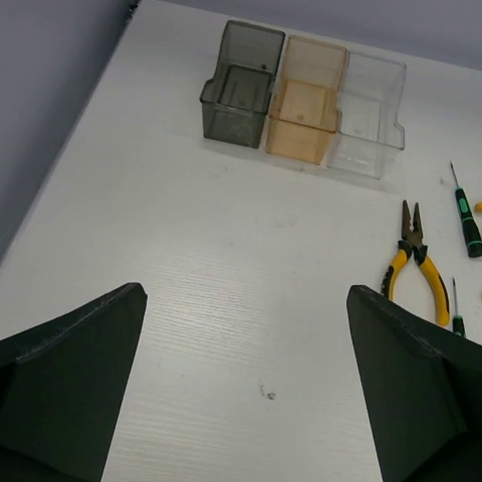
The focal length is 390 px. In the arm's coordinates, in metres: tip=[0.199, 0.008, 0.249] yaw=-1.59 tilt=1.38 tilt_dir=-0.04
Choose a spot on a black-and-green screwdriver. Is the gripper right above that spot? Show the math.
Black-and-green screwdriver: at (477, 250)
Going straight down, the gripper lands at: (222, 389)
Gap right in the picture ~ 0.285 m
Gap up in the picture ~ 0.157 m
Picture right, in the arm's axes = (cos(yaw), sin(yaw)) = (cos(-1.59), sin(-1.59)) = (-0.019, -1.000)
Picture up, in the arm's axes = (-sin(yaw), cos(yaw)) = (1.000, -0.019)
Move = gap right * picture right + gap up * picture up = 0.285 * (-0.019, -1.000) + 0.157 * (1.000, -0.019) = (0.152, -0.288) m
Target = tip + move = (0.199, 0.008) + (0.152, -0.288) = (0.351, -0.280) m
Length of the move = sqrt(0.152**2 + (-0.288)**2) = 0.326 m
Lined up (within 0.02 m)? 0.326 >= 0.02, so no
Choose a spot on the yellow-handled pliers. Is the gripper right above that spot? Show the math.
Yellow-handled pliers: at (410, 245)
Going straight down, the gripper lands at: (222, 389)
Gap right in the picture ~ 0.205 m
Gap up in the picture ~ 0.160 m
Picture right, in the arm's axes = (cos(yaw), sin(yaw)) = (cos(-1.59), sin(-1.59)) = (-0.019, -1.000)
Picture up, in the arm's axes = (-sin(yaw), cos(yaw)) = (1.000, -0.019)
Move = gap right * picture right + gap up * picture up = 0.205 * (-0.019, -1.000) + 0.160 * (1.000, -0.019) = (0.156, -0.208) m
Target = tip + move = (0.199, 0.008) + (0.156, -0.208) = (0.355, -0.200) m
Length of the move = sqrt(0.156**2 + (-0.208)**2) = 0.260 m
Lined up (within 0.02 m)? 0.260 >= 0.02, so no
